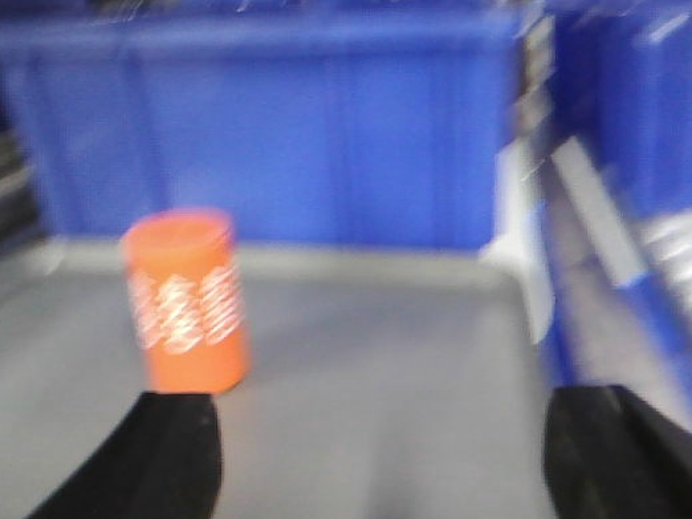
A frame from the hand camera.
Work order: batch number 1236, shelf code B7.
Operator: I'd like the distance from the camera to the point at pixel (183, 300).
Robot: roughly 12.1 inches
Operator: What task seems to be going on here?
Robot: Reaching to pick something up
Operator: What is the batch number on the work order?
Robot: 1236
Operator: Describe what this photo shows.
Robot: An orange cylinder with pale markings stands on a grey, tray-like surface, with two dark gripper fingers at the bottom of the view. Behind it is a blue plastic bin or wall, and the right side has blurry white and blue items.
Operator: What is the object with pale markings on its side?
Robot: An orange cylinder
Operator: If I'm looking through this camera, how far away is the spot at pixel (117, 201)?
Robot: roughly 18.6 inches
